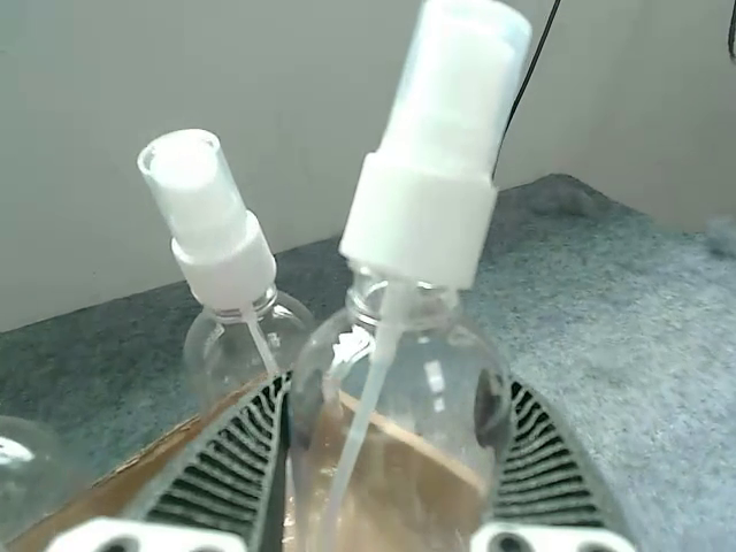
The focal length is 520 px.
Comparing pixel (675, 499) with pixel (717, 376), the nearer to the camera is pixel (675, 499).
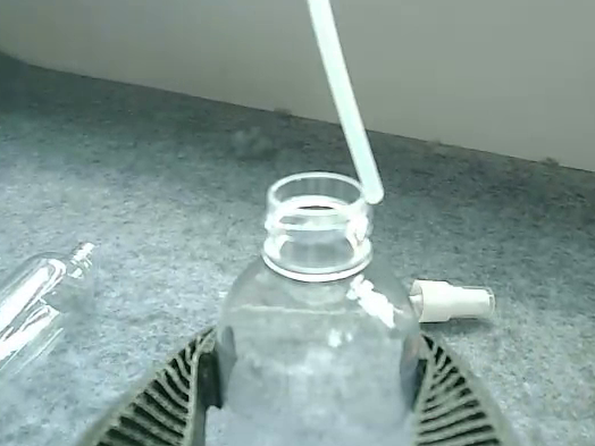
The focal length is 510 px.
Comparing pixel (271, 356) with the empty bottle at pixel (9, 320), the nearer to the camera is pixel (271, 356).
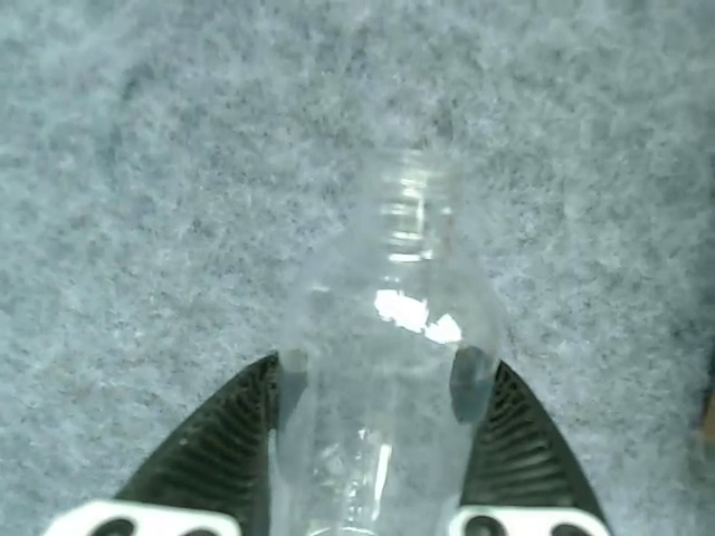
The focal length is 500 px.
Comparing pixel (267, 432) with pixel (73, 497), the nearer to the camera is pixel (267, 432).
